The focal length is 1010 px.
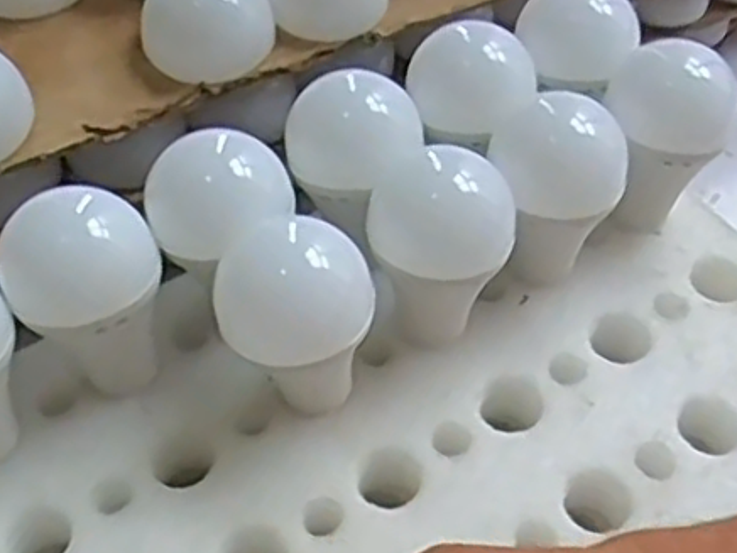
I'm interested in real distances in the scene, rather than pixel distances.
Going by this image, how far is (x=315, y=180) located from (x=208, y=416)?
12.1 cm

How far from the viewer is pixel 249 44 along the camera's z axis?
0.520m

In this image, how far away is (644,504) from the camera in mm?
445

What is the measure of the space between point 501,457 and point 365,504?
66 mm

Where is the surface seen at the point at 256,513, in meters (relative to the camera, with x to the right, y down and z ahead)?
(-0.048, 0.103, 0.441)

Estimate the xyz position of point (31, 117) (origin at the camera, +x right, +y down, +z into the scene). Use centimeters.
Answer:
(-16.1, -7.6, 49.9)

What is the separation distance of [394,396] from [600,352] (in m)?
0.106

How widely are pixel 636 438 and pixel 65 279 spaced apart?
0.264 meters

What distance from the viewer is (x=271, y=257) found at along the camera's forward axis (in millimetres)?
423

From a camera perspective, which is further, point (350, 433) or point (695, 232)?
point (695, 232)

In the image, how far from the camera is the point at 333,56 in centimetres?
54.2

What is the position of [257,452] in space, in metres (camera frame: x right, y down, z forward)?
(-0.050, 0.081, 0.463)

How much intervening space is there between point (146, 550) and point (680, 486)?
238 mm

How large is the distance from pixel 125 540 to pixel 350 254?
6.14 inches

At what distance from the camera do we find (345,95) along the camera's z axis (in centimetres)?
49.1

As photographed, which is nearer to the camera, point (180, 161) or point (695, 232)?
point (180, 161)

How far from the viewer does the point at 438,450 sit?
1.511 ft

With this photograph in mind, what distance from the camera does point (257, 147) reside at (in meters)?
0.469

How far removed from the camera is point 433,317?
0.502 m

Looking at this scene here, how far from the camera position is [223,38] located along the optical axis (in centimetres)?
51.5
